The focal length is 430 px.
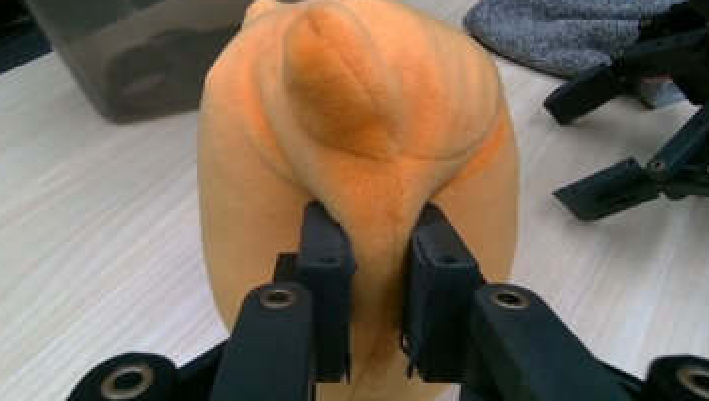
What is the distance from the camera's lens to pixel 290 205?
0.104 m

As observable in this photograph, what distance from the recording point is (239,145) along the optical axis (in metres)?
0.099

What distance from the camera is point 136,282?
219 millimetres

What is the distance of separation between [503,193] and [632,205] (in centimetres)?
13.6

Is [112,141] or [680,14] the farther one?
[112,141]

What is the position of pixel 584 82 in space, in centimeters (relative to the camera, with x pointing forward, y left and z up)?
(27.5, -14.2, 7.3)

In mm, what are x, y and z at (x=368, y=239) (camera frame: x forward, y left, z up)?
(90, -3, -8)

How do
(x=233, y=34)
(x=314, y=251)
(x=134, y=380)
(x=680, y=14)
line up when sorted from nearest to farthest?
(x=134, y=380) < (x=314, y=251) < (x=680, y=14) < (x=233, y=34)

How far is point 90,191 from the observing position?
0.863ft

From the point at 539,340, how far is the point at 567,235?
0.632 ft

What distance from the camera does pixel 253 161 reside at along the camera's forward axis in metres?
0.099

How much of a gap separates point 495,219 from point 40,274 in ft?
0.770

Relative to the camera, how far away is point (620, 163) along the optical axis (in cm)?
21.2

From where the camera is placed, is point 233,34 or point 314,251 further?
point 233,34

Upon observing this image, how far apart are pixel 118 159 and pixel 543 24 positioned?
329 millimetres

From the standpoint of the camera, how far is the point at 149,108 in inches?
12.02

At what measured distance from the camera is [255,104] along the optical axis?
0.095 m

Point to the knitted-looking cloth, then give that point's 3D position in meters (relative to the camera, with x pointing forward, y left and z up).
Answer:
[557,18], at (0.347, -0.158, 0.142)
